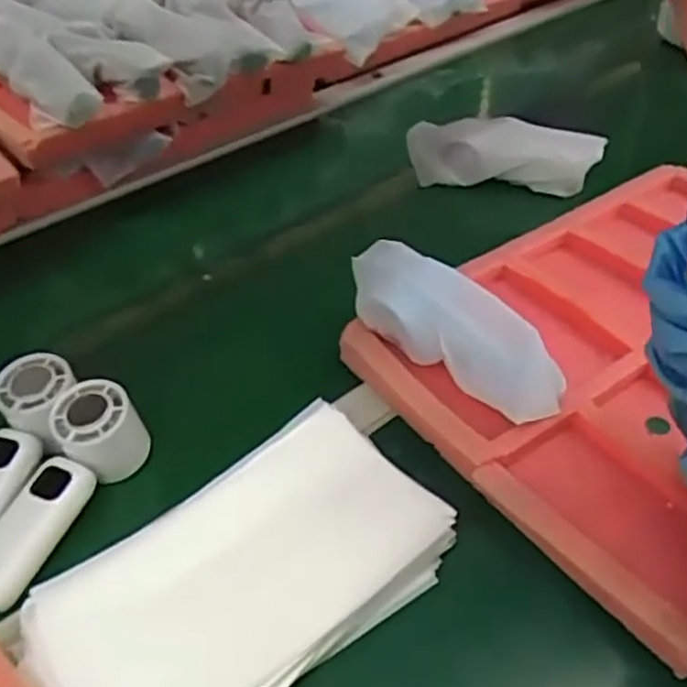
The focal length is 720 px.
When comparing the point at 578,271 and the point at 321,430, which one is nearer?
the point at 321,430

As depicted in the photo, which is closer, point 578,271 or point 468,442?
point 468,442

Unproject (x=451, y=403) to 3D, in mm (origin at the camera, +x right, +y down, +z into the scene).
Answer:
(77, 43, 513)

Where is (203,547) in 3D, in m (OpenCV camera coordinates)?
(-0.081, 0.119, 0.418)

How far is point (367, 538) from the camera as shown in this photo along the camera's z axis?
17.10 inches

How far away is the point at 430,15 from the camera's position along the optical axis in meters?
1.030

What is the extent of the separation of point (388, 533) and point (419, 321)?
16.7 centimetres

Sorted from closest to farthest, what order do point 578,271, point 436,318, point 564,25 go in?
point 436,318, point 578,271, point 564,25

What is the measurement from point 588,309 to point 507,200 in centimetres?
23.4

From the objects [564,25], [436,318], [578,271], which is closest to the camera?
[436,318]

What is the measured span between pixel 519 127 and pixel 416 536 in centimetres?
49.0

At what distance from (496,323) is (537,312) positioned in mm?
95

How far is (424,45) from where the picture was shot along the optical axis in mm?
1040

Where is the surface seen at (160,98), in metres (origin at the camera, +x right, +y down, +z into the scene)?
(-0.187, -0.251, 0.737)

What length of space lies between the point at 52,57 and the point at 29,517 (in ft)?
1.549

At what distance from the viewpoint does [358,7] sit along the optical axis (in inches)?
37.25

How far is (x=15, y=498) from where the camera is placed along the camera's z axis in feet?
1.557

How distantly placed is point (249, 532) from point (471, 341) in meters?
0.209

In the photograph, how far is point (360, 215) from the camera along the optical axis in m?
0.792

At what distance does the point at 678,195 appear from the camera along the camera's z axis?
71.2 centimetres

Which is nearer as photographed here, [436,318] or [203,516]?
[203,516]

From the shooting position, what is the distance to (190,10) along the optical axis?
2.776 feet

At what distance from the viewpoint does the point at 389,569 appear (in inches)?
16.59
